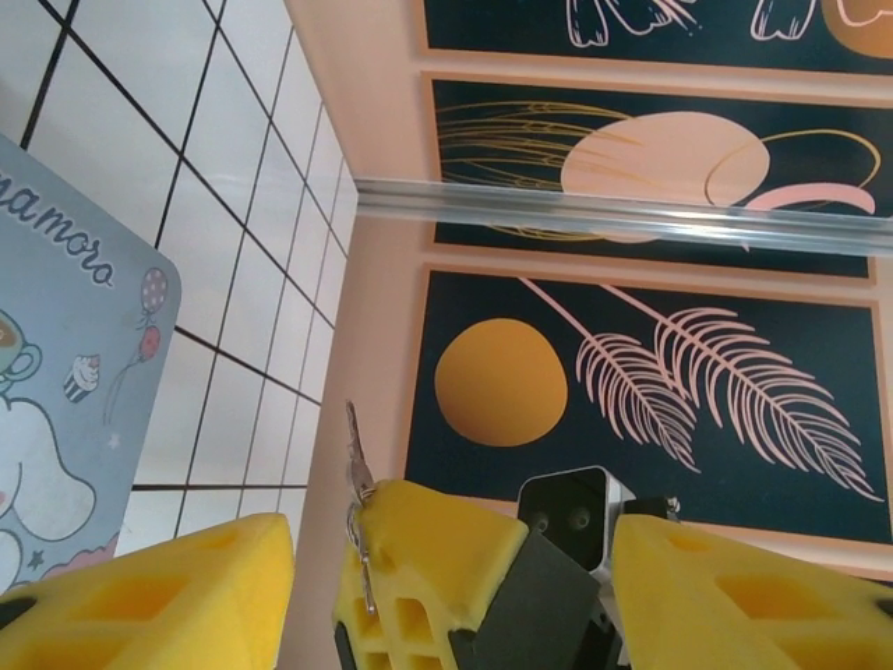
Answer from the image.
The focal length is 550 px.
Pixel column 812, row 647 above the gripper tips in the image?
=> no
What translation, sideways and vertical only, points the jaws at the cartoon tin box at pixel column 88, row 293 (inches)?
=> 4.4 to the left, 0.3 up
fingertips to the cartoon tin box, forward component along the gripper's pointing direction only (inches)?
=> 3.5
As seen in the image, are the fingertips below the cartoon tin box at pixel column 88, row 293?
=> yes
